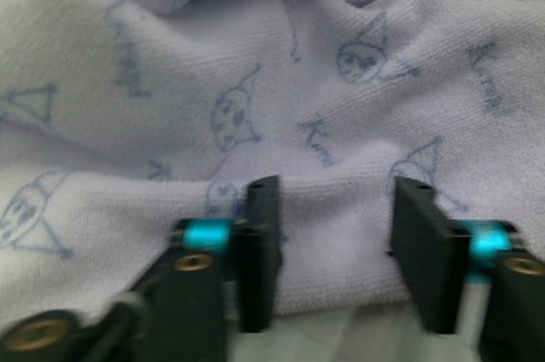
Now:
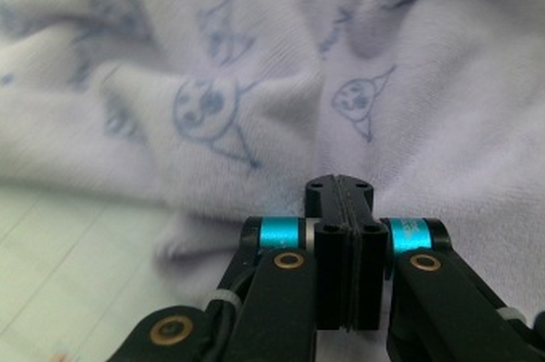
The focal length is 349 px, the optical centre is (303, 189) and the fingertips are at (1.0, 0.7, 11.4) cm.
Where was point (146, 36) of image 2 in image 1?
[54, 133]
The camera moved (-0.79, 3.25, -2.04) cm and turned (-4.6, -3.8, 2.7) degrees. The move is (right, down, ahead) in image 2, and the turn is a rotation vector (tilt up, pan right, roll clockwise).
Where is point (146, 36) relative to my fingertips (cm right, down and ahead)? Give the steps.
Same point in image 1: (54, 133)
Lens distortion: small
Corrected for the turn = (54, 133) rotated by (4.6, 3.8, -2.7) degrees = (81, 118)
Parallax in y = 118 − 36 = 82 px
Pixels from centre = 118 − 189 = -71 px
Depth = (focal length × move down − pixels from centre × move ahead) ÷ parallax = (349 × 3.25 − (-71) × (-2.04)) ÷ 82 = (1134.25 − 144.84) ÷ 82 = 989.41 ÷ 82 = 12.1 cm
Right of the camera = (x − centre x) × depth ÷ focal length = (146 − 303) × 12.1 ÷ 349 = -5.4 cm
Down from the camera = (y − centre y) × depth ÷ focal length = (36 − 189) × 12.1 ÷ 349 = -5.3 cm
Offset = (right, down, depth) − fingertips = (-5.4, -5.3, 12.1) − (1.0, 0.7, 11.4) = (-6.4, -6.0, 0.7) cm
Between the fingers? no
